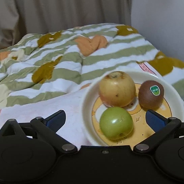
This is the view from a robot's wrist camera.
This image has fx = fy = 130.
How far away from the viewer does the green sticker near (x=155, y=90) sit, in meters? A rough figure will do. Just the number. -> 0.23
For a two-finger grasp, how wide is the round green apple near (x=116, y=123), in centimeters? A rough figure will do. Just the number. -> 5
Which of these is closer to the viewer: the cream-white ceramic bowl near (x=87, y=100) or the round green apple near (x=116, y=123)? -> round green apple
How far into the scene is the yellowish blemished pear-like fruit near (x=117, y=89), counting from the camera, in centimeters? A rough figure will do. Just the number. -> 22
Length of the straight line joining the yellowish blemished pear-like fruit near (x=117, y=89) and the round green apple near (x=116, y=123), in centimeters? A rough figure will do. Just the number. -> 6
